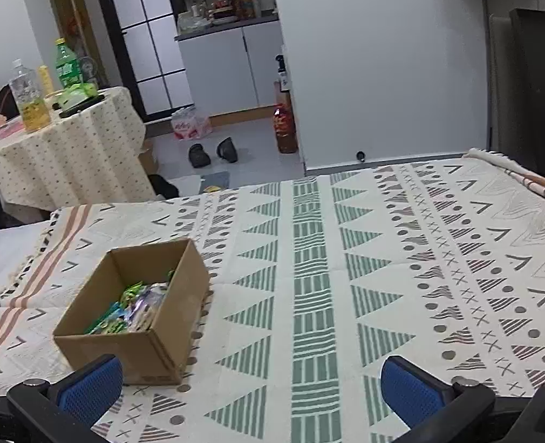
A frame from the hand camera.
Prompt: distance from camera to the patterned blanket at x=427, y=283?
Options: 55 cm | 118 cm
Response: 55 cm

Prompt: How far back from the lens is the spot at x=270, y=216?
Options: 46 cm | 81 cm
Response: 81 cm

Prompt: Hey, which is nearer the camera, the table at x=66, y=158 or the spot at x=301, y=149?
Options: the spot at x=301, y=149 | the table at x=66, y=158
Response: the table at x=66, y=158

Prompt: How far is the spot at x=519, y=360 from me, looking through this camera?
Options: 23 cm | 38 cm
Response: 38 cm

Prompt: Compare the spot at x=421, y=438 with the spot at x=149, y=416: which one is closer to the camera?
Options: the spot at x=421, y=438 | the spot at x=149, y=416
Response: the spot at x=421, y=438

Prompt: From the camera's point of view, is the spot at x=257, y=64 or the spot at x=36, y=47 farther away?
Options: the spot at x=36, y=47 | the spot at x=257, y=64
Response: the spot at x=257, y=64

